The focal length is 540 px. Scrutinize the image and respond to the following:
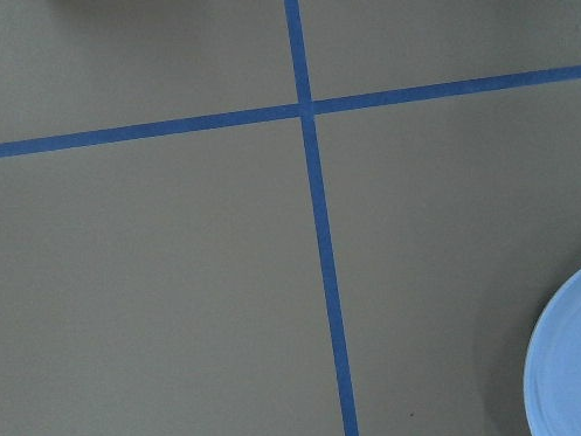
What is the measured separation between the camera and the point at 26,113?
0.390 metres

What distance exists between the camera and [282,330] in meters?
0.390

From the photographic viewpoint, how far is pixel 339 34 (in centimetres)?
39.2

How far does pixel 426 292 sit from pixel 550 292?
0.298 ft

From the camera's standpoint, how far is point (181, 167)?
0.390 m

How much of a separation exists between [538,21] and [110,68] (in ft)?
1.020

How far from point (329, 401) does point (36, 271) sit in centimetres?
22.8

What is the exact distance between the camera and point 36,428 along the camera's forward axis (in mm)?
388

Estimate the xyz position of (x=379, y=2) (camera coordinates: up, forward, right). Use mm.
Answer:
(155, 392, 64)

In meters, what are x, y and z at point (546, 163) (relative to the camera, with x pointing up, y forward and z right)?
(0.040, 0.393, 0.186)

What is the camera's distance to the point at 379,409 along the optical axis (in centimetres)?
39.0

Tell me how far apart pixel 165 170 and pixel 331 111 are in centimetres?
12.6

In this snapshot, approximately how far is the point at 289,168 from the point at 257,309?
0.103 meters

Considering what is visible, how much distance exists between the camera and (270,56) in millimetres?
391

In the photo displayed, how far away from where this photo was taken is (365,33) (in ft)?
1.287

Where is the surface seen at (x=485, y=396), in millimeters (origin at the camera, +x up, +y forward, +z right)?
(-129, 392, 141)

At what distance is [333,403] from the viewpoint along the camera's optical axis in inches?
15.34
